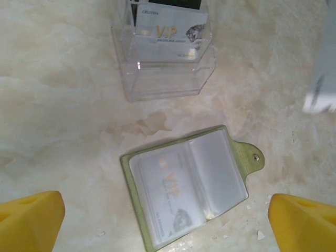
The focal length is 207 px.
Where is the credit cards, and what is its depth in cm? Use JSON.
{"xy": [165, 197], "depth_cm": 22.4}
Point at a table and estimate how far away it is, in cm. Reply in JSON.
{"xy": [53, 132], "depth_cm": 19.8}
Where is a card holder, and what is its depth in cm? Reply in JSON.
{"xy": [210, 174], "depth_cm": 25.3}
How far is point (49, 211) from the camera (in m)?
0.083
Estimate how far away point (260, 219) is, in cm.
29.0
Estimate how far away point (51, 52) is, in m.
0.212
